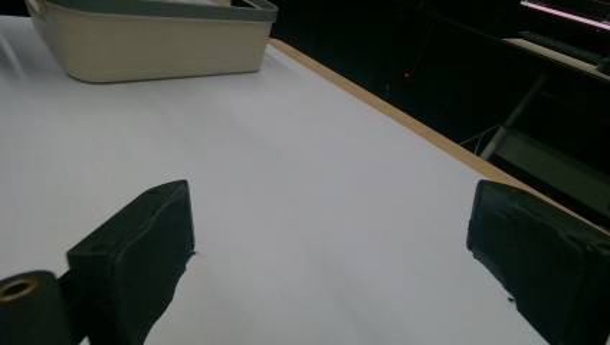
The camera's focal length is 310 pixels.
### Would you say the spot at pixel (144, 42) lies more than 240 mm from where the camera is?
Yes

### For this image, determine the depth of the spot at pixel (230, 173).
About 272 mm

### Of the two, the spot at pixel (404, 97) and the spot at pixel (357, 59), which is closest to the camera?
The spot at pixel (357, 59)

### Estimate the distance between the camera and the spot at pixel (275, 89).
About 433 mm

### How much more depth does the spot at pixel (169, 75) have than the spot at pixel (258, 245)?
About 156 mm

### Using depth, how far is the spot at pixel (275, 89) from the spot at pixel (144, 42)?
About 167 mm

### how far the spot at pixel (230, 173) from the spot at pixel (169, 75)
About 185 mm

